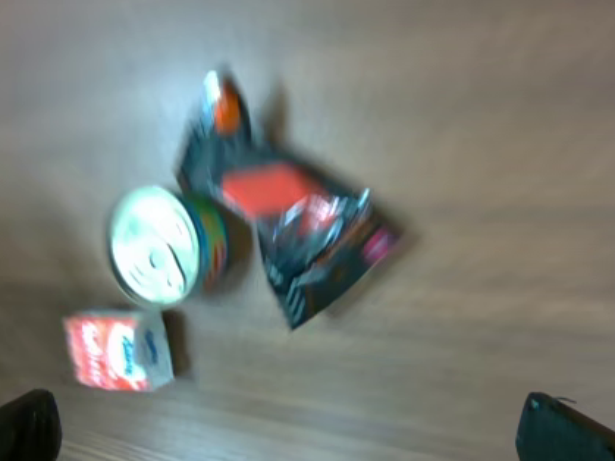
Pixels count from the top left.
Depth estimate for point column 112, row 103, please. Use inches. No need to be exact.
13 inches

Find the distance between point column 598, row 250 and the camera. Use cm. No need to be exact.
22 centimeters

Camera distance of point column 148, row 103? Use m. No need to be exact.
0.32 meters

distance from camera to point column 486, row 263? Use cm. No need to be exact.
24 centimeters

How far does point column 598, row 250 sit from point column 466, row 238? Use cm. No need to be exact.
6 centimeters

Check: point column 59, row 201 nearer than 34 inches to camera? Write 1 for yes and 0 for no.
1

